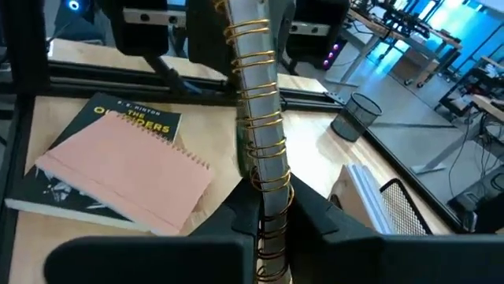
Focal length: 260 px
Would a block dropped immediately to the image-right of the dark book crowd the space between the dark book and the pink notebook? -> yes
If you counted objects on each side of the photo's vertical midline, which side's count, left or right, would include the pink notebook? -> left
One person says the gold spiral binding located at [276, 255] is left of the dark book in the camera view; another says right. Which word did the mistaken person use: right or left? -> left
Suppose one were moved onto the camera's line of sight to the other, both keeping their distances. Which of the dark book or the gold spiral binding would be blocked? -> the dark book
